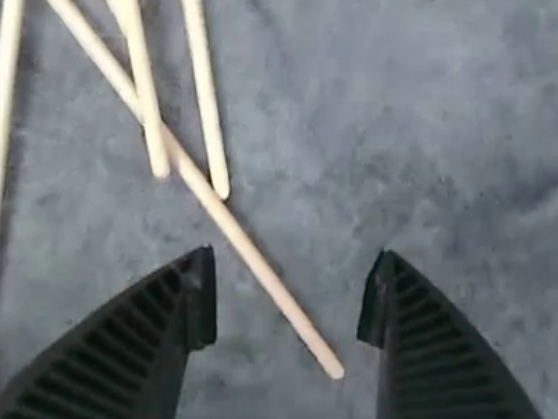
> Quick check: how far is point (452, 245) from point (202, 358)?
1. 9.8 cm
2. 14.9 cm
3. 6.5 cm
1. 9.8 cm
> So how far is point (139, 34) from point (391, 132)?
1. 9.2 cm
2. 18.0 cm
1. 9.2 cm
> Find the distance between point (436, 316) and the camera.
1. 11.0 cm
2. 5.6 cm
1. 11.0 cm
